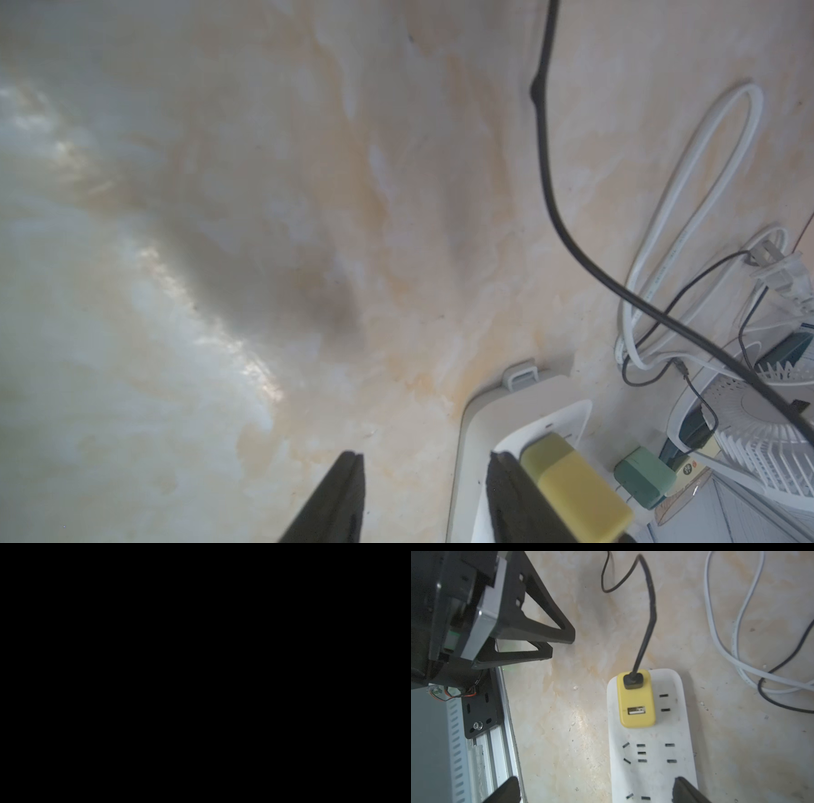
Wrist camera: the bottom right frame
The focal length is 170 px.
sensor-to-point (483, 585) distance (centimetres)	9.2
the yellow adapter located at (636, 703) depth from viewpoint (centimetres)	12.5
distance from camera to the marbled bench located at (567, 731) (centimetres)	21.0
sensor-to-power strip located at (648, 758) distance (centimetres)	15.9
